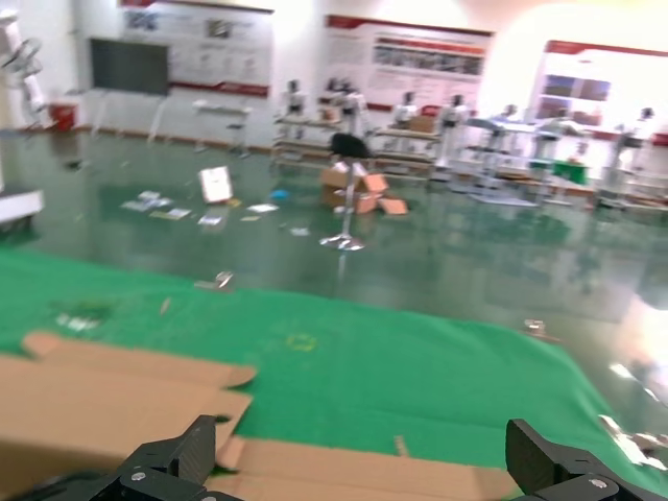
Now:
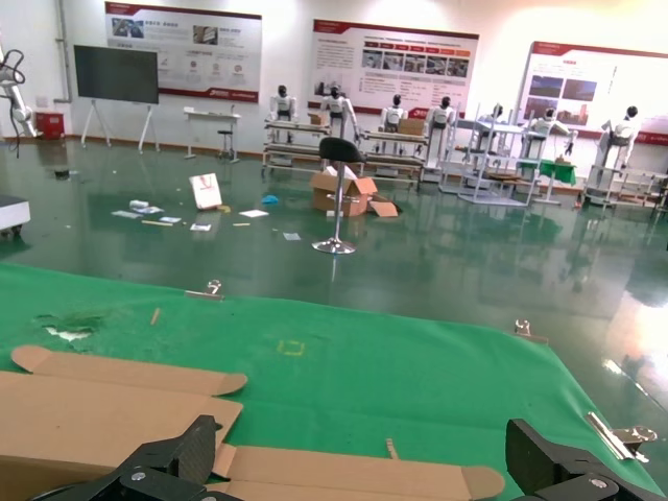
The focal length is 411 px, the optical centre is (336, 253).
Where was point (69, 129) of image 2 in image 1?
[82, 121]
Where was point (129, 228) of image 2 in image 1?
[138, 219]
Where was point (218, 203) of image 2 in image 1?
[227, 196]
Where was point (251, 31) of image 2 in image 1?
[262, 26]
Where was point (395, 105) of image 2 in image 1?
[406, 102]
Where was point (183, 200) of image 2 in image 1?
[192, 194]
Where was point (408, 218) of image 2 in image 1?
[417, 216]
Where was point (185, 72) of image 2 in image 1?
[197, 66]
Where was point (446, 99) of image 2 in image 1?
[458, 97]
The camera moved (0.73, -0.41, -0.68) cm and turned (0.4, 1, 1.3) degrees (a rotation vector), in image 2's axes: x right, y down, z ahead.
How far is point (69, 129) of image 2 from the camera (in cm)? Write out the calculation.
Same point in image 1: (82, 121)
Lens distortion: small
With the camera's turn undone = (82, 121) rotated by (-0.4, -1, -1.3) degrees = (70, 129)
Shift in x = 70 - 69 = 1 px, too small to triangulate
Estimated depth: about 561.1 cm
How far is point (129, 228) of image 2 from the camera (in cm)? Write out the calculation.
Same point in image 1: (138, 219)
Lens distortion: small
With the camera's turn undone = (138, 219) rotated by (-0.4, -1, -1.3) degrees = (128, 226)
Shift in y = 226 - 228 = -2 px, too small to triangulate
Estimated depth: about 325.2 cm
